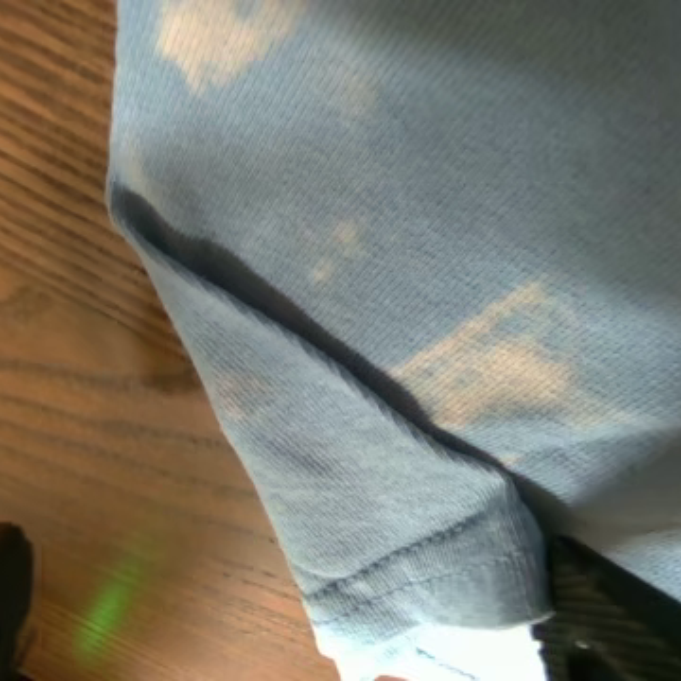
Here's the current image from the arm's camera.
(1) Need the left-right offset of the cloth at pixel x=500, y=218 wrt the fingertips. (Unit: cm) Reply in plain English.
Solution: Something like 2.6 centimetres to the right.
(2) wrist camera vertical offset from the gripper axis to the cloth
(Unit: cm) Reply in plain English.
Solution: Moving 5.4 centimetres up aligns it.
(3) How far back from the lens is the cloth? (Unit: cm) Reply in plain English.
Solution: Maybe 7.1 centimetres.
